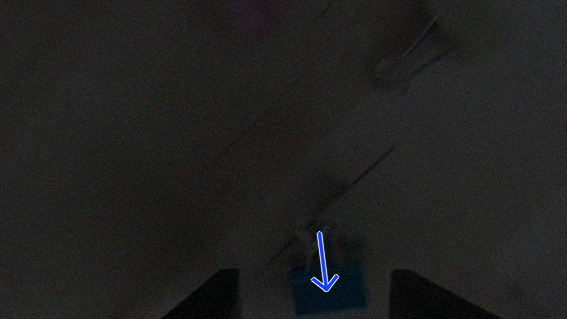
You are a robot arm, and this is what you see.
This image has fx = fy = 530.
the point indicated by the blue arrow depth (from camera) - 11.0 cm
